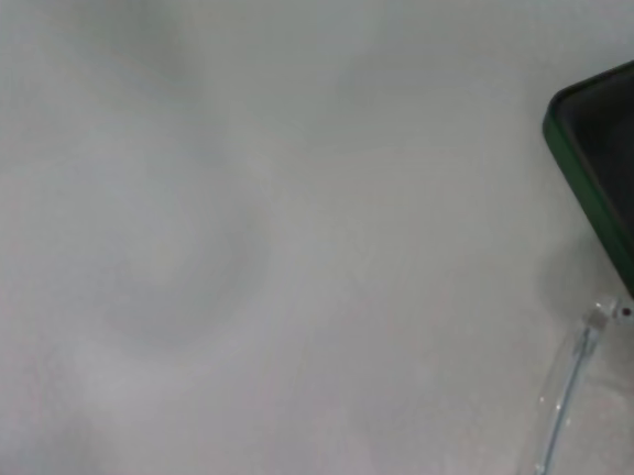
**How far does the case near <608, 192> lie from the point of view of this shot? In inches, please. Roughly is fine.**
Roughly 8 inches

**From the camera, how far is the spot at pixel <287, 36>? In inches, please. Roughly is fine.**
Roughly 11 inches

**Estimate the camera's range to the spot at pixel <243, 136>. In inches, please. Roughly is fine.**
Roughly 10 inches

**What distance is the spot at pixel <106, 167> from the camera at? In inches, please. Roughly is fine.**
Roughly 10 inches

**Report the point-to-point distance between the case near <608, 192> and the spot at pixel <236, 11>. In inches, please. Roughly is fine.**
Roughly 6 inches

